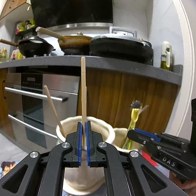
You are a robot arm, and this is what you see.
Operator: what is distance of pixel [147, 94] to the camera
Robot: 38.7cm
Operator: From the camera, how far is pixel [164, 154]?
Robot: 9.3cm
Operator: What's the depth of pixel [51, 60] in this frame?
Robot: 39.7cm
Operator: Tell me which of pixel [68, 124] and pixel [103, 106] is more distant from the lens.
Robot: pixel [103, 106]
